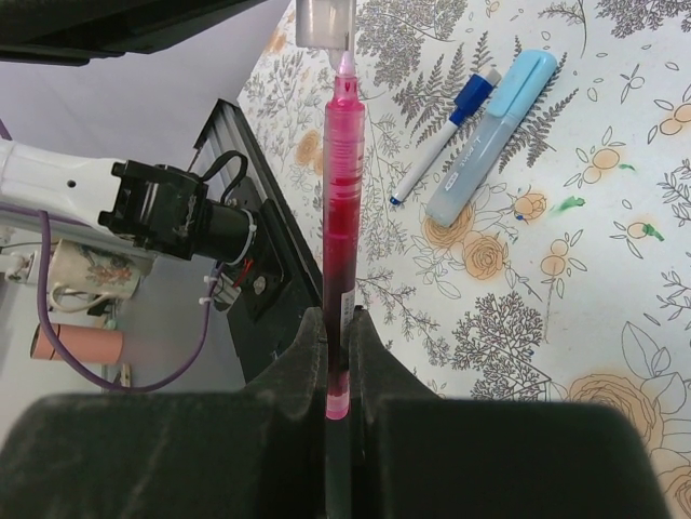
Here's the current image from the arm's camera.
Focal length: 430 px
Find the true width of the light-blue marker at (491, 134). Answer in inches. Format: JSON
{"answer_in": 0.8}
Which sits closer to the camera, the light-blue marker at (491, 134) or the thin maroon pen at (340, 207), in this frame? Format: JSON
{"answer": "thin maroon pen"}
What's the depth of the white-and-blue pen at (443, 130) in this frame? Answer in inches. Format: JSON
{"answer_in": 11.7}
